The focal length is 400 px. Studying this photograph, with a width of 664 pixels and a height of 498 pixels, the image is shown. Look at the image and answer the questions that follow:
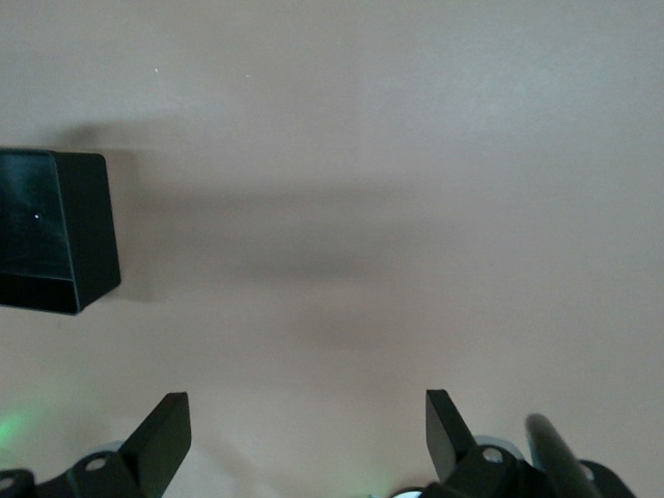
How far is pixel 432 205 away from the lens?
54.2 cm

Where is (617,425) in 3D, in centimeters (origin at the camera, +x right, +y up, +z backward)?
(40.4, -25.0, -56.7)

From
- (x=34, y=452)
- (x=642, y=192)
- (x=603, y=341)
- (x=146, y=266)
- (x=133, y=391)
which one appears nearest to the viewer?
(x=642, y=192)

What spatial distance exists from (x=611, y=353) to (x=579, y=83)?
356mm

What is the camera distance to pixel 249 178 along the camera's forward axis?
1.936 feet

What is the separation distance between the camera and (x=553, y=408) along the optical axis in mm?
582

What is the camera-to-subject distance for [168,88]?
57.9 centimetres

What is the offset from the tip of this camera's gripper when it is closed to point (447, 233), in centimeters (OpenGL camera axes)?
(16.5, 8.2, -38.4)

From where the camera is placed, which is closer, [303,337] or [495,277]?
[495,277]

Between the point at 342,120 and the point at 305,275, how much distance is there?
231mm

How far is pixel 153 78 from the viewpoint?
579 mm

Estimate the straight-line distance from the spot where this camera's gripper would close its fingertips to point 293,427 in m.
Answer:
0.593

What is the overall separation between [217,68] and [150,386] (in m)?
0.571

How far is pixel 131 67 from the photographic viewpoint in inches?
22.93

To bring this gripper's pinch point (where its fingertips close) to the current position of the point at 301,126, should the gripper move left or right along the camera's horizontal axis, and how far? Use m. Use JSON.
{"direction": "left", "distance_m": 0.035}

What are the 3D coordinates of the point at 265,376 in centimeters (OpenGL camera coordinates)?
(-11.8, -21.3, -68.1)

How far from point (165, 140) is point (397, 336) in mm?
459

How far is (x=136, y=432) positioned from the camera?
0.387ft

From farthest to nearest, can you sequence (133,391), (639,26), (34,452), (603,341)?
(34,452), (133,391), (603,341), (639,26)

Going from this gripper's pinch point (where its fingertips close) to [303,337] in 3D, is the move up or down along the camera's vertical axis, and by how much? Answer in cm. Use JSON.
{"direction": "down", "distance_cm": 8.0}

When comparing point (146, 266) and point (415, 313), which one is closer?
point (415, 313)

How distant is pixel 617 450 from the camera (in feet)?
1.894

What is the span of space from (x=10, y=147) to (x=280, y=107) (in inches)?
17.42

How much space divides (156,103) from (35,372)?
617 mm

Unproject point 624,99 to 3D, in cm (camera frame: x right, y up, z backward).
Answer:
(33.5, 17.5, -46.0)

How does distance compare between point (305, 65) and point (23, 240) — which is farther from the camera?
point (23, 240)

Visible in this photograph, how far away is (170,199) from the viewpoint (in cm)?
62.8
